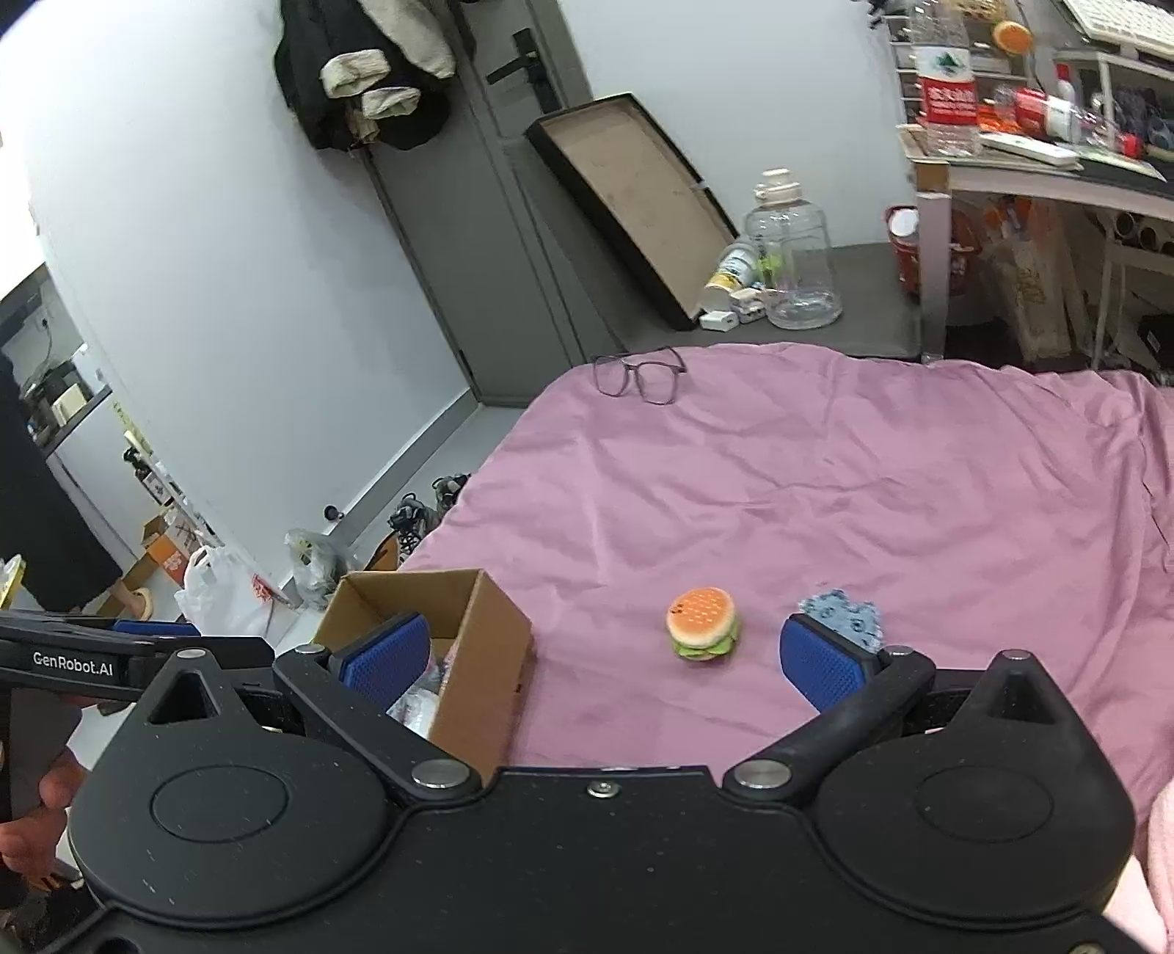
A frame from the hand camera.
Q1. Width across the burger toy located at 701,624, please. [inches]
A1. About 2.0 in.

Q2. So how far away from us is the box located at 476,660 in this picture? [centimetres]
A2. About 35.9 cm.

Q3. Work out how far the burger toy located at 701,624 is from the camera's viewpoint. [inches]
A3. About 14.6 in.

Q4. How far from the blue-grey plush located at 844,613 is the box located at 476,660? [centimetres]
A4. About 25.5 cm.

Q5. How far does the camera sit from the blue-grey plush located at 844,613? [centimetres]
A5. About 34.3 cm.

